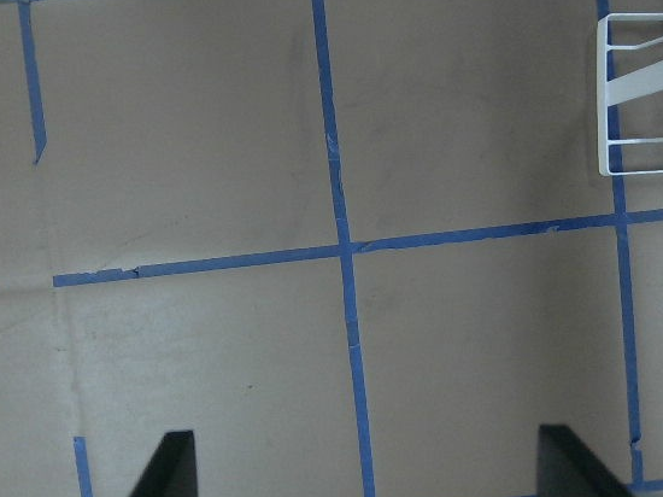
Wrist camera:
> Camera distance of the spot at column 528, row 116 in millimetres? Just the number.
473
> Tell me how far it is between the spot at column 655, row 169 and the spot at column 451, row 251. I need it in millimetres. Just the number.
186
> How far away does the spot at column 655, row 169 sit from the point where this was shot in millimetres? Just the number.
478
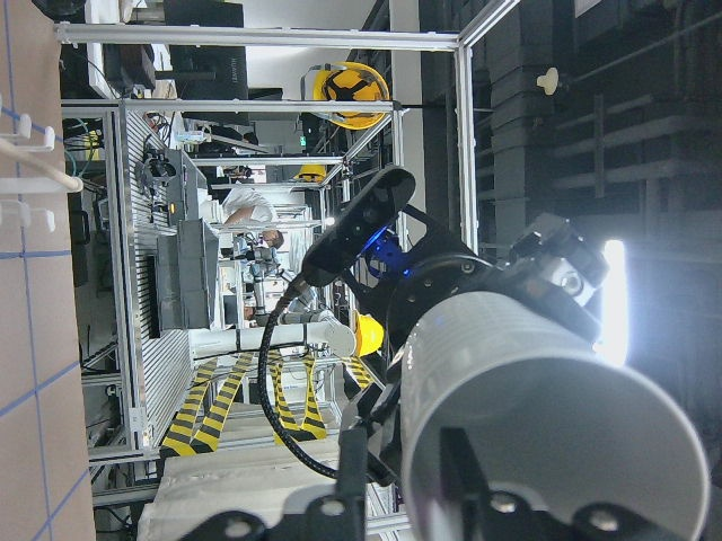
> Camera distance of the spot at column 586, row 375 in millimetres? Just the number.
177
> Tell me how far it is between the spot at column 586, row 375 and the spot at column 160, row 419. I need it in millimetres. Just the number.
1965
> How far away does the spot at column 172, row 260 sit from the point where this was shot in millimetres? Just the number.
1857
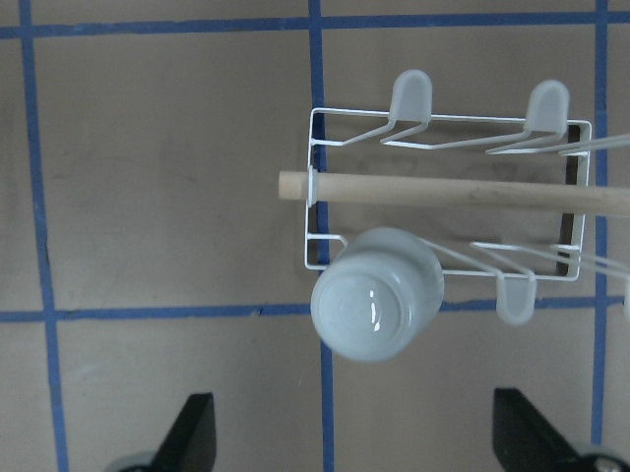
> Camera distance of the spot at column 339, row 404 in millimetres? Just the number.
400
> Tell me how far it is between the spot at column 511, row 402 and the spot at column 375, row 33. I need it in millimetres. Just the number.
321
> How far away does the spot at column 233, row 307 sit from the point where this was shot in millimetres? Just the number.
392
